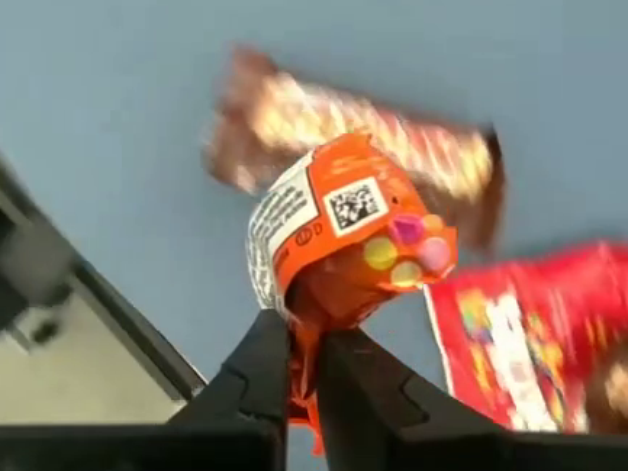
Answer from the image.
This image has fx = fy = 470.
Q1. What distance is there between the orange candy at pixel (350,232) and the surface at (392,181)? Tell me briefly.
A1. That's roughly 12 mm.

Q2. I need to know if the surface at (480,128) is closer than 84 mm to the camera.
A2. no

Q3. Tell me which of the orange candy at pixel (350,232) and the surface at (527,312) sits nearer to the lens. Tell me briefly.
A3. The nearer one is the orange candy at pixel (350,232).

Q4. How far from the camera would you say the surface at (335,423) is? Tell me briefly.
A4. 84 mm.

Q5. Measure how much further back the surface at (48,274) is relative to the surface at (408,384). Tell me briefly.
A5. Something like 116 mm.

Q6. please estimate depth for the surface at (392,181)
Tell me briefly.
A6. Maybe 83 mm.

Q7. If I'm looking through this camera, how far away is the surface at (334,106)? Tell me briefly.
A7. That's 144 mm.

